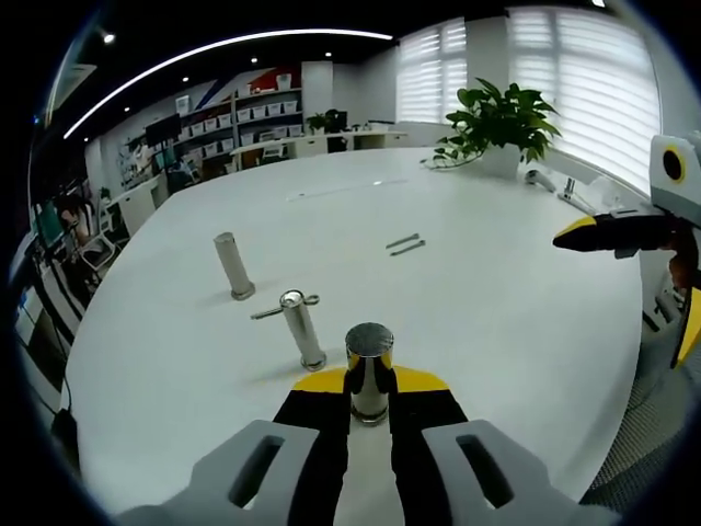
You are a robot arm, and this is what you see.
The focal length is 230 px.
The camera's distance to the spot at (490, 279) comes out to 0.225 meters.
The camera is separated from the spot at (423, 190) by 0.476 meters.
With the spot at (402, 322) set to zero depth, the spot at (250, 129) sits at 3.541 meters.
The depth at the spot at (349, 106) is 4.456 meters.
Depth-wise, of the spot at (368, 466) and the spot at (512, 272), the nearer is the spot at (368, 466).
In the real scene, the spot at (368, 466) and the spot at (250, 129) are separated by 5.249 meters, point to point.
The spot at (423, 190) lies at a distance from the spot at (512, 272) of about 0.301 meters.
